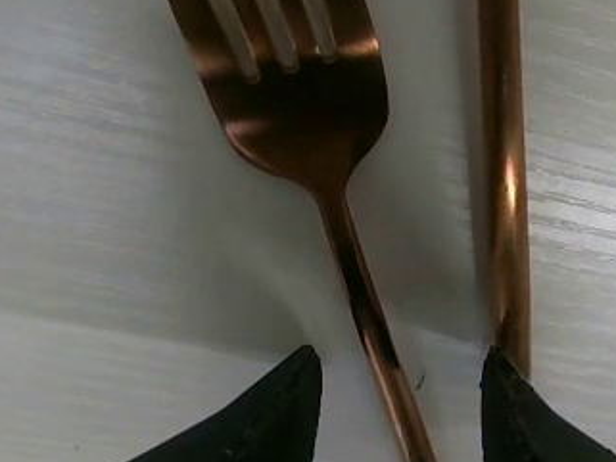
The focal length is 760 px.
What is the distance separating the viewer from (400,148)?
124 mm

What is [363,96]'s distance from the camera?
0.117 m

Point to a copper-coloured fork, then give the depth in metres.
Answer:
(302, 96), 0.117 metres

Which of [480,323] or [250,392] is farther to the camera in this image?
[480,323]

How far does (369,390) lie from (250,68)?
73mm

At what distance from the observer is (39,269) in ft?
0.447

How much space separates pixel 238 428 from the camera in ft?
0.333

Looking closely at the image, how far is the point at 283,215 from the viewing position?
0.131 m

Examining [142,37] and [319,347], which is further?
[319,347]

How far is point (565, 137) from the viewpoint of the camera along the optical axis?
12.3 centimetres

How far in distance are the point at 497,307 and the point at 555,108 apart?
1.64 inches

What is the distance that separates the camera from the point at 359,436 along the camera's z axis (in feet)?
0.538

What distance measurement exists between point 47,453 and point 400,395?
0.243 feet

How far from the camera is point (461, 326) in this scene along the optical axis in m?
0.147

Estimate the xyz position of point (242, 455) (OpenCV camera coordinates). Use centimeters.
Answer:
(-0.8, 2.7, 9.2)

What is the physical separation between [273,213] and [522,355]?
5.9 centimetres

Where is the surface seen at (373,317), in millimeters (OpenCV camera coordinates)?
(12, 16, 141)

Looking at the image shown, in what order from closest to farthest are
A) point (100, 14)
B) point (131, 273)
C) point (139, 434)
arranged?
1. point (100, 14)
2. point (131, 273)
3. point (139, 434)
